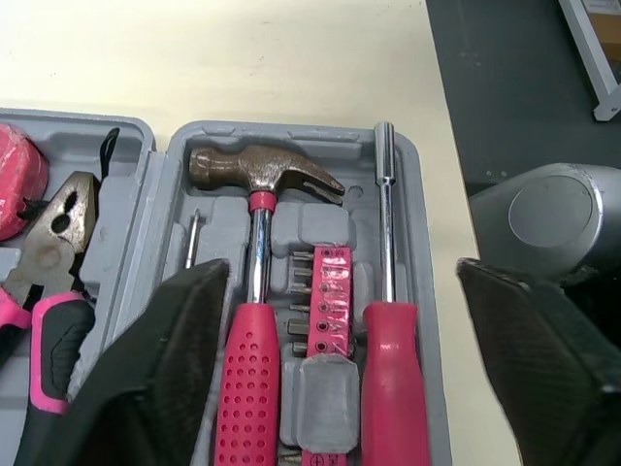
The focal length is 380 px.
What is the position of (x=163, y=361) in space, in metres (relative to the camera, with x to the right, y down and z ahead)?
(-0.024, 0.020, 0.061)

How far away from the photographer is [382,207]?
0.555 feet

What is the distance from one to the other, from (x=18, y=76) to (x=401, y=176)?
0.227 meters

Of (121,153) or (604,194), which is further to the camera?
(604,194)

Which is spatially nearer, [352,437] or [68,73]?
[352,437]

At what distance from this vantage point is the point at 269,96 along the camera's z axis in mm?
224

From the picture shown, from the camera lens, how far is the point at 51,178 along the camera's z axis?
0.189 metres

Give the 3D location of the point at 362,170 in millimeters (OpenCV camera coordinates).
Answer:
(26, -33, 196)

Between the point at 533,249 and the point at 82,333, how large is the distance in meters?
0.282

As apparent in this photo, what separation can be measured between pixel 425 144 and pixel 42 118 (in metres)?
0.200

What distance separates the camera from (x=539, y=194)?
0.280m

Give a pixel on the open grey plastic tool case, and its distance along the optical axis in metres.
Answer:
(225, 234), 0.167 metres

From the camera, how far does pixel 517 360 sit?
0.073m

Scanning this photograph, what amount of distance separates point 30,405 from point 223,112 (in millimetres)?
162

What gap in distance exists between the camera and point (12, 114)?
0.607 feet

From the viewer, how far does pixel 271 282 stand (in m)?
0.165

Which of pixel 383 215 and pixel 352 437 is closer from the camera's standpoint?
pixel 352 437

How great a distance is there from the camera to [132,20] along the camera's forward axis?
0.244 metres
